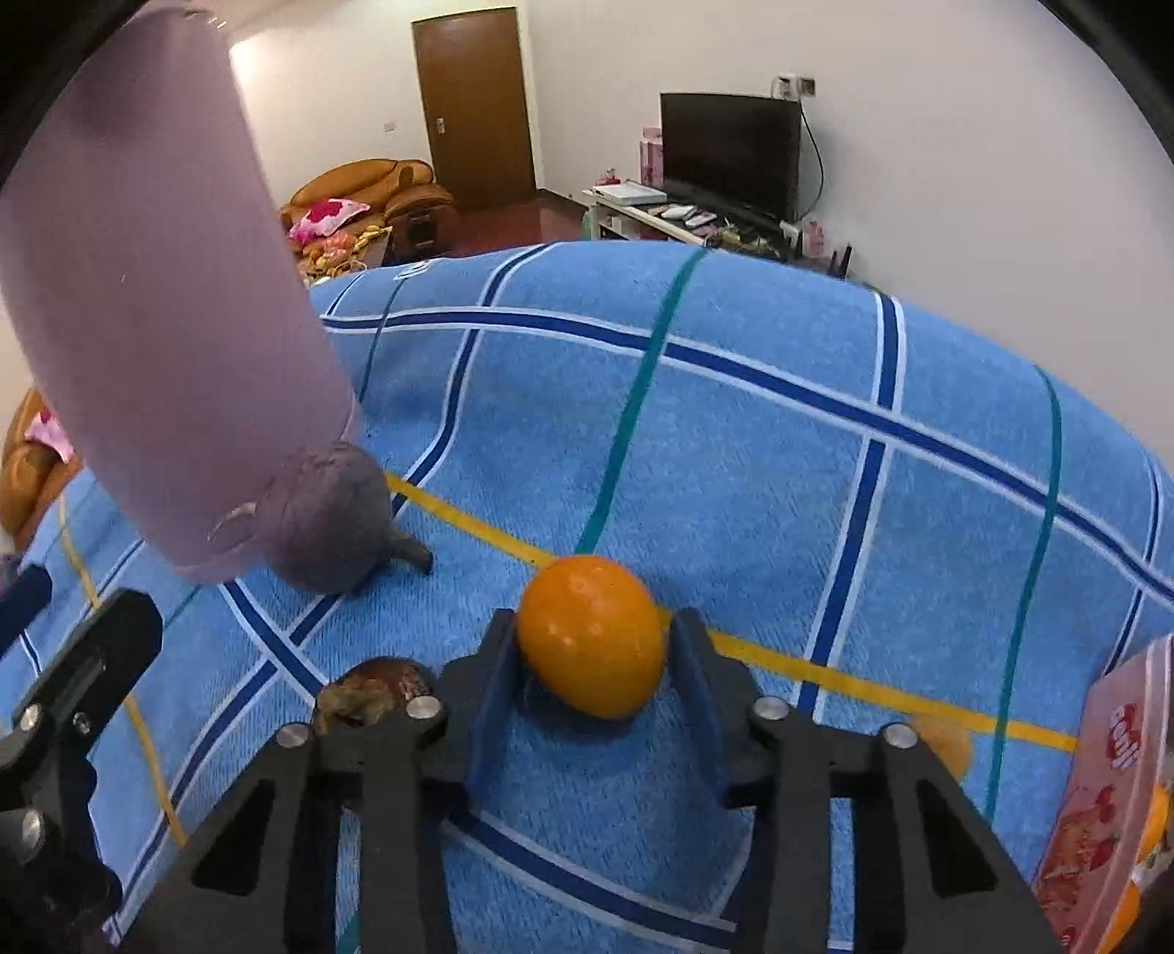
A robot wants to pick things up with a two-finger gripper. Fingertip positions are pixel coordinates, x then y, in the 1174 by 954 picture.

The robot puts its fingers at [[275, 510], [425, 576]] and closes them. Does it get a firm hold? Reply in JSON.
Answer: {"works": false, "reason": "blocked"}

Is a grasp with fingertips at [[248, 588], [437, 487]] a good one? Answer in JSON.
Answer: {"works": true}

